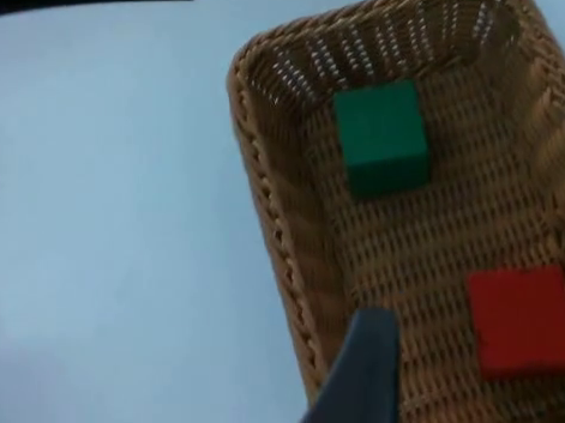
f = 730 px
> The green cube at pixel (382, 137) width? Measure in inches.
approximately 2 inches
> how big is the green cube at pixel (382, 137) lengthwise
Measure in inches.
approximately 3 inches
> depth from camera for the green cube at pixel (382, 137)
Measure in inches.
approximately 16 inches
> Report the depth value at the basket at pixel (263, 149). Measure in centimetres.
approximately 42 centimetres
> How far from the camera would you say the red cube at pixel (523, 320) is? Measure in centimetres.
approximately 37 centimetres
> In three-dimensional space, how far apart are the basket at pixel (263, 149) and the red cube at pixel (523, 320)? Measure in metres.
approximately 0.17 metres
